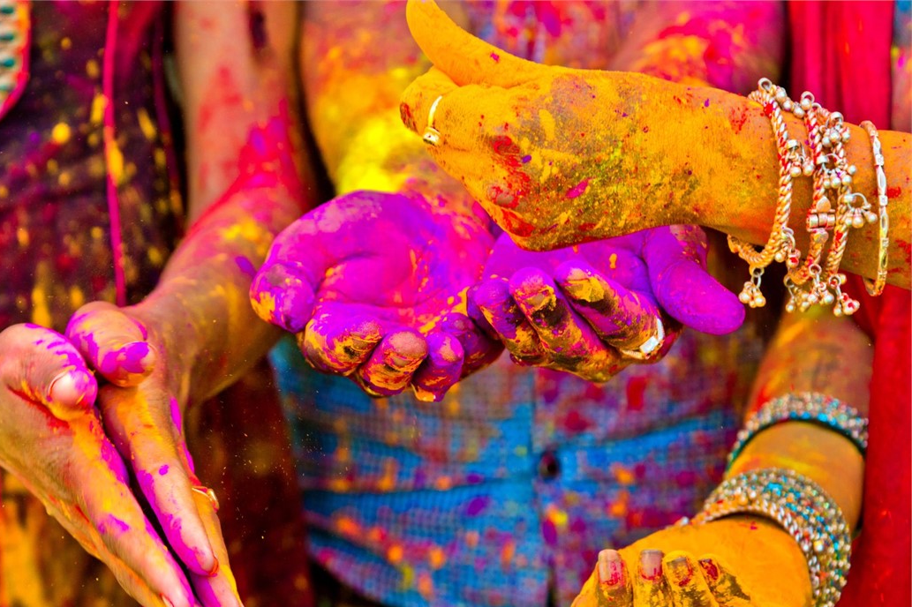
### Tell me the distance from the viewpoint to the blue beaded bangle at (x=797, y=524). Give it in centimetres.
71.3 cm

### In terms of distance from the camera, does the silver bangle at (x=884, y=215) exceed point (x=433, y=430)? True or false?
false

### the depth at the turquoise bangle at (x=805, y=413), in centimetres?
76.2 cm

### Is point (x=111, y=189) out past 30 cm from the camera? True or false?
true

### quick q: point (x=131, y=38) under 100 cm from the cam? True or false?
true

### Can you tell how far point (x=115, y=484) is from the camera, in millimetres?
618 mm

